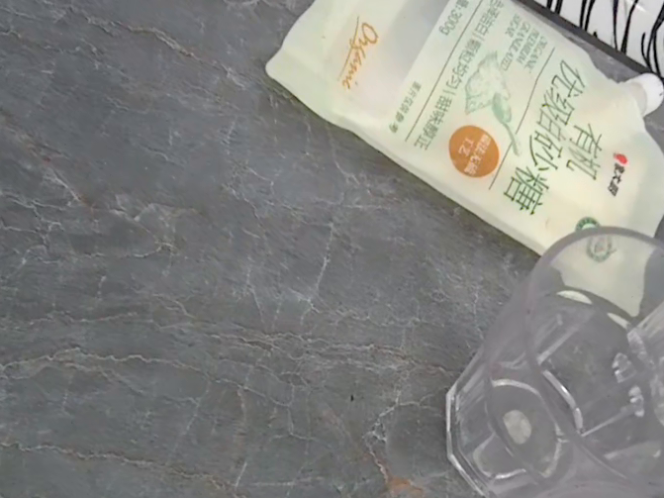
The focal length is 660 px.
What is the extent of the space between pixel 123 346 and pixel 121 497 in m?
0.053

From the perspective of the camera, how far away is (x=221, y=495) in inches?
9.28

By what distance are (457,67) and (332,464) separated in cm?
19.8

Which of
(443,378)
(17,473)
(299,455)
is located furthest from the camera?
(443,378)

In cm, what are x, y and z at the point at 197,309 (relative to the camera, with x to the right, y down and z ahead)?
(-5.2, 2.4, 26.8)

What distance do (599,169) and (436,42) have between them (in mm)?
103

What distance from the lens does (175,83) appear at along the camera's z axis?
0.318 meters

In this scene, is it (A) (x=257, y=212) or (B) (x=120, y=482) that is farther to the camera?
(A) (x=257, y=212)

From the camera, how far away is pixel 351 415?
26.1 cm

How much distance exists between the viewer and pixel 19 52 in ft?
1.006

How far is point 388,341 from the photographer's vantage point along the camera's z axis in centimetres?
28.1

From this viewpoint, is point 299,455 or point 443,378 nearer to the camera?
point 299,455

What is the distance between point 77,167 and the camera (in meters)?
0.287

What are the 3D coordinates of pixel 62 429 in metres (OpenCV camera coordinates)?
(-0.092, 0.060, 0.236)

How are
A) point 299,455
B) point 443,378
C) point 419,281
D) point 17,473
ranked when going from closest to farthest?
1. point 17,473
2. point 299,455
3. point 443,378
4. point 419,281

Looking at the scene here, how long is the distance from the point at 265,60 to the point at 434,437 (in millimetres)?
185

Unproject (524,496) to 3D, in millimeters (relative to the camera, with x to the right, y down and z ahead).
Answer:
(81, 97, 259)

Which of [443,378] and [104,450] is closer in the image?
[104,450]

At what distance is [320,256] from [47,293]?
0.348 ft

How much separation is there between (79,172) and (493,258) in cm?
18.3

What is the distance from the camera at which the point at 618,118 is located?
0.360 m

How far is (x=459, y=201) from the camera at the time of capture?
0.319m

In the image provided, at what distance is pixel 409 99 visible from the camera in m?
0.333
